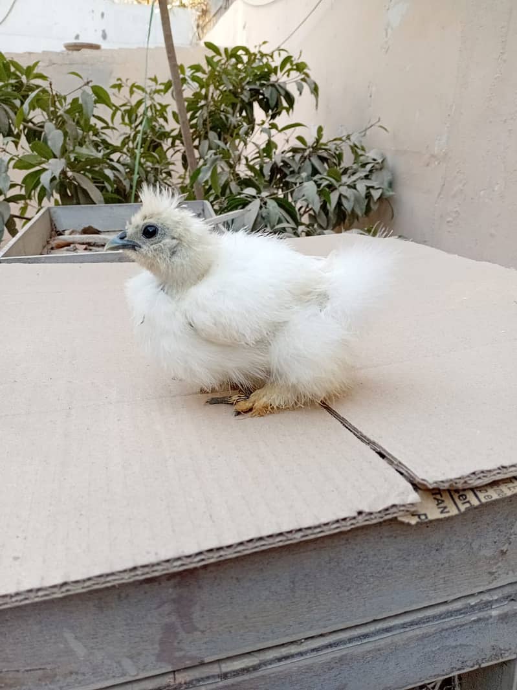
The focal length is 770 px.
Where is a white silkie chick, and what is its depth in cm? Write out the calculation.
Position in the image: (246, 307)
Endpoints: (106, 247), (352, 342)
Apparent size = √((352 − 106)² + (342 − 247)²) = 264 px
Physical size ≈ 17.0 cm
Distance from the camera = focal length × physical size ÷ apparent size = 770 × 17.0 ÷ 264 = 49.6 cm
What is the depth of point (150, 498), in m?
0.420
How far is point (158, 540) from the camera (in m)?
0.389
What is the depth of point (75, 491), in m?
0.427
